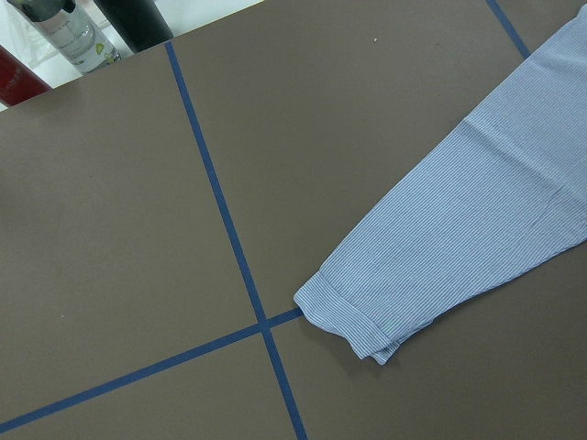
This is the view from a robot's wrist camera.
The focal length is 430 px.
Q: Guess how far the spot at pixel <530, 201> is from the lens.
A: ~46.3 cm
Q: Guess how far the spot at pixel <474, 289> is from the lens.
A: ~44.1 cm
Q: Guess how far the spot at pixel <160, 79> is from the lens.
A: ~56.4 cm
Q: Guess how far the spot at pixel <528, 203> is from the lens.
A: ~46.2 cm
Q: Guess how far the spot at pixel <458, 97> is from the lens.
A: ~50.4 cm
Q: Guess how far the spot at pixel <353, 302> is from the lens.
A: ~45.7 cm
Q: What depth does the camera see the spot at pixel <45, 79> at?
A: ~69.8 cm
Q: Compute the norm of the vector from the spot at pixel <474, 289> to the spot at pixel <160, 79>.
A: ~46.3 cm
